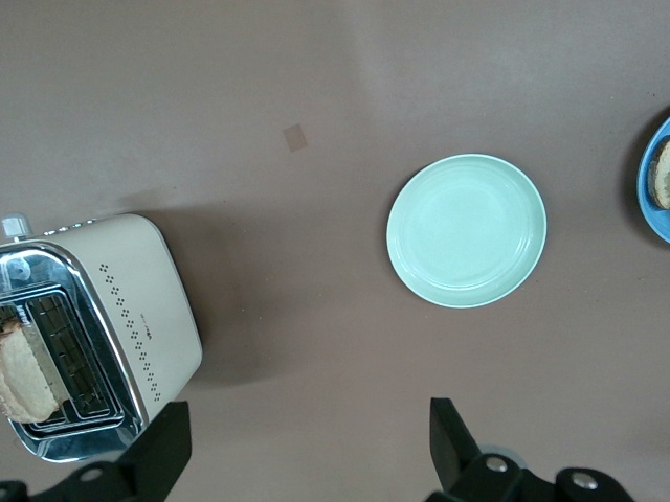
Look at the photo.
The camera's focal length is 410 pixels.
The point at (146, 158) nearer to the lens than the bread slice located at (26, 377)? Answer yes or no. Answer: no
Along the viewing direction, how far away is the point at (504, 220)? Answer: approx. 0.52 m
How far apart, point to point, are the bread slice located at (26, 377) and the point at (434, 221)? Answer: approx. 0.48 m
Tell me how far into the scene the point at (445, 446) sits, measured from the camera. Answer: approx. 0.13 m
In this picture, how far from the camera is the point at (420, 129)? Answer: approx. 0.50 m
Tell me the distance between the camera and the point at (273, 292). Answer: approx. 0.57 m
What's the distance to the point at (604, 73) from the camera position? Answer: approx. 0.48 m
